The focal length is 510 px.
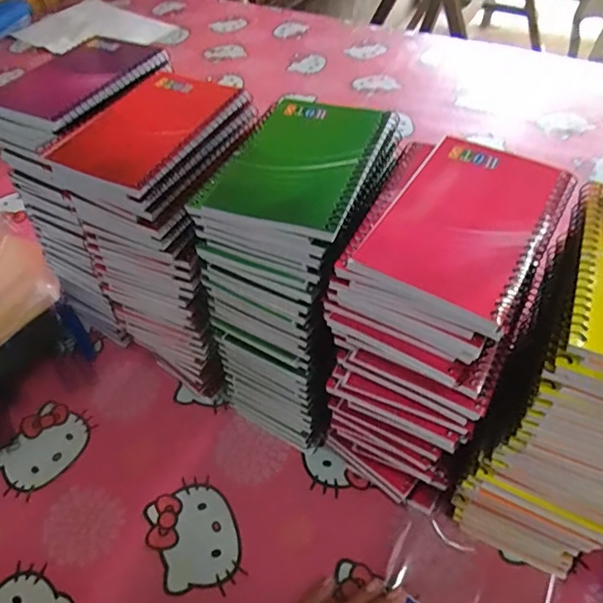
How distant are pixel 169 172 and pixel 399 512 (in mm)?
324

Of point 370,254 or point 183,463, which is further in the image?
point 183,463

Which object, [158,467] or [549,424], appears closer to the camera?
[549,424]

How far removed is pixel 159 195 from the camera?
0.332 m

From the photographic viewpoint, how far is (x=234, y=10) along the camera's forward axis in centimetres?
111.3

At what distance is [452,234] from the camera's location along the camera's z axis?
0.886 ft

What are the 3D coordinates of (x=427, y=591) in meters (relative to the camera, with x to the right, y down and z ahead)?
(0.096, 0.219, 0.385)

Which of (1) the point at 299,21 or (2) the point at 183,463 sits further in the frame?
(1) the point at 299,21

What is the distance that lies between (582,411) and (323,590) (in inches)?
9.06

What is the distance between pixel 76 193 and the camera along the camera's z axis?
0.357 m

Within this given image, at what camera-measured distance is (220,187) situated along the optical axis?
31.1 centimetres

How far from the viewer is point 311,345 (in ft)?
1.169

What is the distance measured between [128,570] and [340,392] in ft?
0.779

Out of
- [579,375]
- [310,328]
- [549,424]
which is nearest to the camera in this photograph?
[579,375]

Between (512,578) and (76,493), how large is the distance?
0.367 meters

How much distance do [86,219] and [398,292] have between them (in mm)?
246

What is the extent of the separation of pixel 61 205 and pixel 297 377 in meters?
0.255

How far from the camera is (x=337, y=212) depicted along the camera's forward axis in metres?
0.284

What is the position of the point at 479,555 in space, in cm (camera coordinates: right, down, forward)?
(14.1, 20.1, 40.3)

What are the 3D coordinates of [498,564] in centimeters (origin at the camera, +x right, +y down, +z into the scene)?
(15.4, 20.6, 39.9)

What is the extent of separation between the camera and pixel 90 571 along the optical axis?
41.0 centimetres

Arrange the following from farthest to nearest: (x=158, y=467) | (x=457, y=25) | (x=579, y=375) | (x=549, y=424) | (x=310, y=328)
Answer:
(x=457, y=25), (x=158, y=467), (x=310, y=328), (x=549, y=424), (x=579, y=375)

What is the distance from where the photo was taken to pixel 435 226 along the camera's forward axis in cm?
27.3
